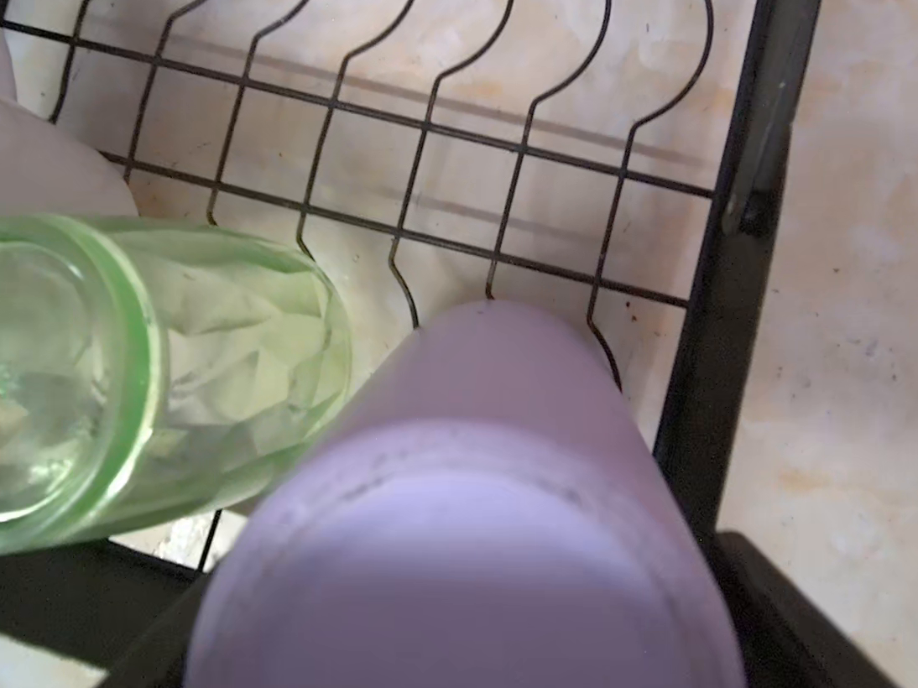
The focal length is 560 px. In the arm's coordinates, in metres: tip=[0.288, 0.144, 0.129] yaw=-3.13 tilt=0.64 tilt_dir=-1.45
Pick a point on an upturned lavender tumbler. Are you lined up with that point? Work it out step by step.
Upturned lavender tumbler: pixel (474, 557)
Where the gripper would land if lowered straight down: (506, 481)
Error right in the picture ≈ 0.001 m
Error up in the picture ≈ 0.015 m, after correcting for the viewing angle (in raw pixels, the point is below the landing spot)
Picture right, in the arm's axes = (cos(yaw), sin(yaw)) = (cos(-3.13), sin(-3.13)) = (-1.000, -0.012)
Picture up, in the arm's axes = (-sin(yaw), cos(yaw)) = (0.012, -1.000)
Move = error right × picture right + error up × picture up = 0.001 × (-1.000, -0.012) + 0.015 × (0.012, -1.000) = (-0.001, -0.015) m
New position = tip + move = (0.288, 0.144) + (-0.001, -0.015) = (0.287, 0.129) m
Distance to move = √((-0.001)² + (-0.015)²) = 0.015 m
Lined up (within 0.02 m)? 0.015 < 0.02, so yes
